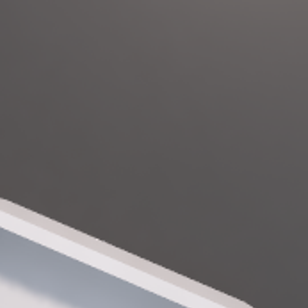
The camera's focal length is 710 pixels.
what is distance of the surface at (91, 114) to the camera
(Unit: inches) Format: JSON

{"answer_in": 9.8}

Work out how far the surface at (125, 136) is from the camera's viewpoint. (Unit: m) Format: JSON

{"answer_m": 0.251}

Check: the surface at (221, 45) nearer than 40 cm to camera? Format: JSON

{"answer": true}

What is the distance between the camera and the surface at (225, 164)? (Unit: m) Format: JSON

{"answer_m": 0.252}

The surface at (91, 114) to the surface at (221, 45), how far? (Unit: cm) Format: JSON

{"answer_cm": 5.2}

